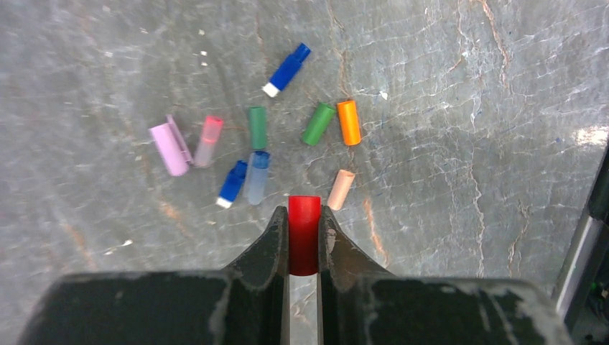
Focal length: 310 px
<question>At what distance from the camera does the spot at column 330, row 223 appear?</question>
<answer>About 118 millimeters</answer>
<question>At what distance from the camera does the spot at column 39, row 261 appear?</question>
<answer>About 297 millimeters</answer>
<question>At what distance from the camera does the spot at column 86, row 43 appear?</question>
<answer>About 225 millimeters</answer>
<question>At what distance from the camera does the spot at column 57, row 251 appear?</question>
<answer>About 292 millimeters</answer>
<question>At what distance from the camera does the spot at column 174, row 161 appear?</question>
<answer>About 229 millimeters</answer>
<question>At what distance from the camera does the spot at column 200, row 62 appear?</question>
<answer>About 223 millimeters</answer>
